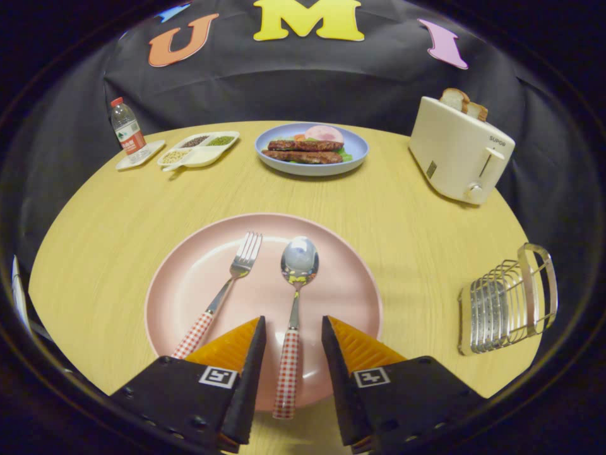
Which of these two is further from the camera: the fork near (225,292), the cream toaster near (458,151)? cream toaster
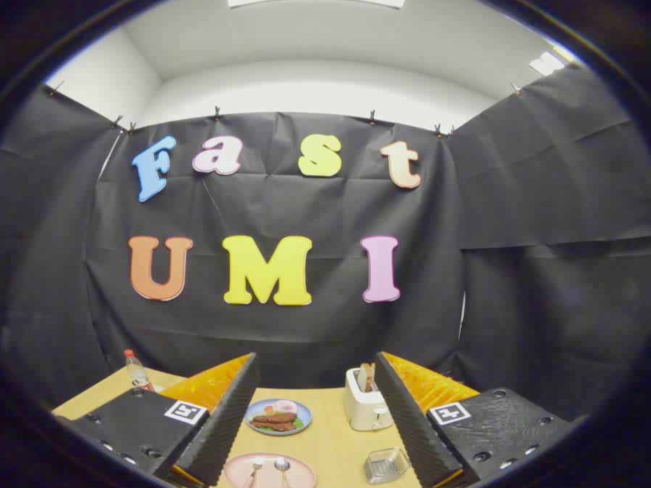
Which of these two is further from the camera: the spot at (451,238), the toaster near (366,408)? spot at (451,238)
